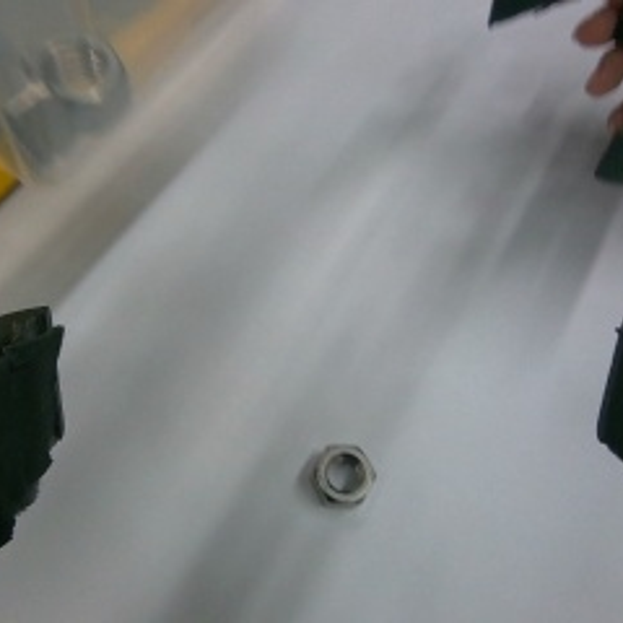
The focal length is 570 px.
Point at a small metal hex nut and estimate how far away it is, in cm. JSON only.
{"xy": [346, 473], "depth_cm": 21.7}
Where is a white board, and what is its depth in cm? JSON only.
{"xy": [452, 260], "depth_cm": 26.7}
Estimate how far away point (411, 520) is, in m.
0.214
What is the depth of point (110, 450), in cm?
21.6
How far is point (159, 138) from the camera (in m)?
0.285
